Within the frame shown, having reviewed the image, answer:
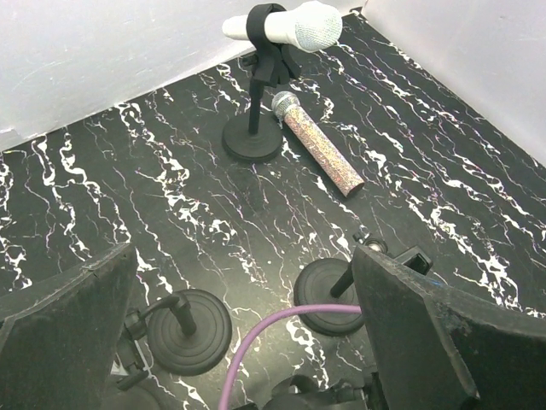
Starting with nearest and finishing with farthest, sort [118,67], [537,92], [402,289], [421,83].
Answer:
[402,289] → [118,67] → [537,92] → [421,83]

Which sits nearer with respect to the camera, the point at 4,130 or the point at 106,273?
the point at 106,273

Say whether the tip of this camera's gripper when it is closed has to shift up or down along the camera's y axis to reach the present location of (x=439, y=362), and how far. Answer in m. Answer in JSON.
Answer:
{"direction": "down", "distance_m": 0.017}

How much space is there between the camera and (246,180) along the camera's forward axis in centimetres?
62.9

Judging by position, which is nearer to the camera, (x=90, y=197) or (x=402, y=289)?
(x=402, y=289)

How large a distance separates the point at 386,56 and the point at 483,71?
19.3cm

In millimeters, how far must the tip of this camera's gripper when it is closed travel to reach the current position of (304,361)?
399

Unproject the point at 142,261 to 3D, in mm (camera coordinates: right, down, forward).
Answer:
(-195, 84, 537)

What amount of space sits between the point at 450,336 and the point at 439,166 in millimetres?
670

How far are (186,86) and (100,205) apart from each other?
0.972ft

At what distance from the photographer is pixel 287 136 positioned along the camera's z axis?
68.6cm

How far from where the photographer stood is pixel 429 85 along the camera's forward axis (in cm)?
79.8

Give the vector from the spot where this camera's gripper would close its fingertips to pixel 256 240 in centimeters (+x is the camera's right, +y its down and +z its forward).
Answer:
(-1.5, 3.6, 42.7)

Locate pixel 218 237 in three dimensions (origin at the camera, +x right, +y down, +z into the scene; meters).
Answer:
(-0.085, 0.050, 0.572)

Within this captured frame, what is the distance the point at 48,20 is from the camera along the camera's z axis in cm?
51.4

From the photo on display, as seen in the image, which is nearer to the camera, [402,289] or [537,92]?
[402,289]

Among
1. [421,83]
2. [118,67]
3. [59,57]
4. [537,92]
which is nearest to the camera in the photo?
[59,57]

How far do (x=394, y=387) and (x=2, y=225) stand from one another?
0.623 meters

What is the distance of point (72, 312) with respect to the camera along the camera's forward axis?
0.093 meters

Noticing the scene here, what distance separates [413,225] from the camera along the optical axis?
2.034 feet

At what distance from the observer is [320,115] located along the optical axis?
0.722m

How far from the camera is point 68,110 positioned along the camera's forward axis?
63.0 cm

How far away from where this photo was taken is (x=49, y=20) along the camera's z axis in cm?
51.5

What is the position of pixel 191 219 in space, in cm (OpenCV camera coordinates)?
(-13.0, 2.2, 58.1)

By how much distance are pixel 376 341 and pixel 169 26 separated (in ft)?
2.177

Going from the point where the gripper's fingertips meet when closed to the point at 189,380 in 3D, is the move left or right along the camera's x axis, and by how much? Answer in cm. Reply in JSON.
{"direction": "left", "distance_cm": 9.5}

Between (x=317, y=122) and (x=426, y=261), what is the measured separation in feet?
1.336
